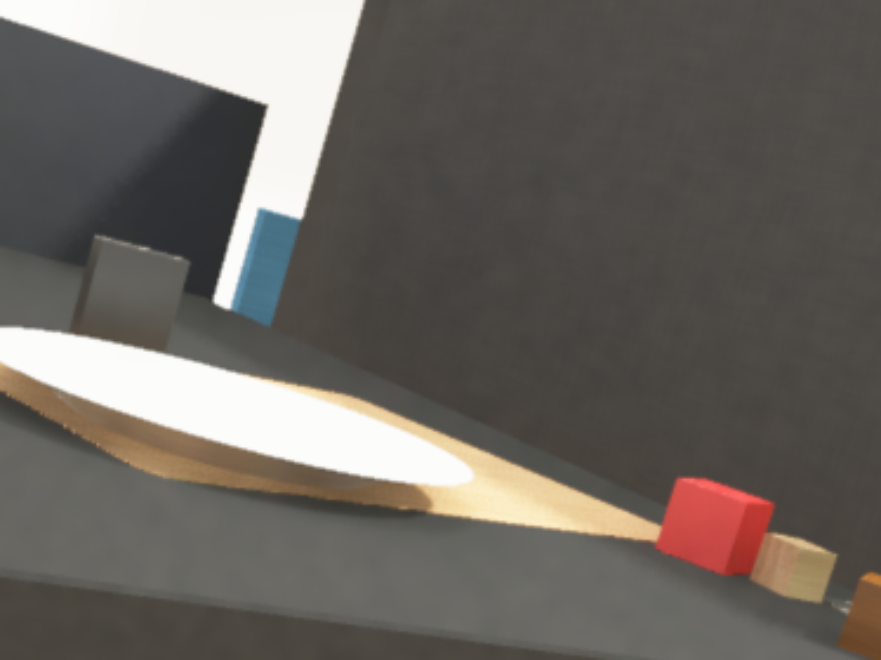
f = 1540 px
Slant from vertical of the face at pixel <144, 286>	0°
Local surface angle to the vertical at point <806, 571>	1°
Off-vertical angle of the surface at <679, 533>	0°
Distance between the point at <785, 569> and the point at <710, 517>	4.6 centimetres
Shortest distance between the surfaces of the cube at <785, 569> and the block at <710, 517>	0.6 centimetres
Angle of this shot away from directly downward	87°
